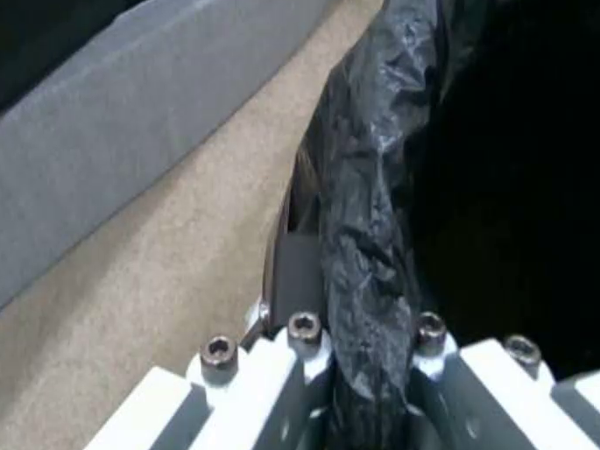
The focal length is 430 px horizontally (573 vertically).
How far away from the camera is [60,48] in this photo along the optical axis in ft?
1.504

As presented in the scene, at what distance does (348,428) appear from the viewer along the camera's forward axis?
92mm

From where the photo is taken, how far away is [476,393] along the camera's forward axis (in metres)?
0.081

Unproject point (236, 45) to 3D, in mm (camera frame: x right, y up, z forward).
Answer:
(-98, 208, 658)

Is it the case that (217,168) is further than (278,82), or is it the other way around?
(278,82)

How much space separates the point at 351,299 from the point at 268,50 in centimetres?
68.0

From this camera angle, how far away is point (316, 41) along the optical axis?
2.775 ft

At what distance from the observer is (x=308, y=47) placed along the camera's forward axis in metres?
0.831

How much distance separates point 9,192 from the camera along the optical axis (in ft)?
1.518

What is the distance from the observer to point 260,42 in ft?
2.316

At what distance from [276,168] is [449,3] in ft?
1.755

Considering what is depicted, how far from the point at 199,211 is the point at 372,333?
54.3cm

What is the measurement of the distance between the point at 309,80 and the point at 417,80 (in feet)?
2.234

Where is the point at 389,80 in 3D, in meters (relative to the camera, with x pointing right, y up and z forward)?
(0.025, 0.030, 0.120)

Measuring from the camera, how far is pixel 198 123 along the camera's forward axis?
0.658m

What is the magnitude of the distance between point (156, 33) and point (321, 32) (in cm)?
40.9

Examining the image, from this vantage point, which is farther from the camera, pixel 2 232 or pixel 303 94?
pixel 303 94

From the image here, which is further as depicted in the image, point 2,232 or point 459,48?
point 2,232

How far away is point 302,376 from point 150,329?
0.463 metres

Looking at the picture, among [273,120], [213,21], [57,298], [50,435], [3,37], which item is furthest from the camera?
[273,120]

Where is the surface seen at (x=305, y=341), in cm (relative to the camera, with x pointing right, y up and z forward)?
(0.1, -2.0, 9.7)

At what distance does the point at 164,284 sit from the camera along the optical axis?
0.548m

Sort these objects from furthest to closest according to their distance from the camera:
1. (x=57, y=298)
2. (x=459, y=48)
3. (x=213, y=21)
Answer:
(x=213, y=21)
(x=57, y=298)
(x=459, y=48)
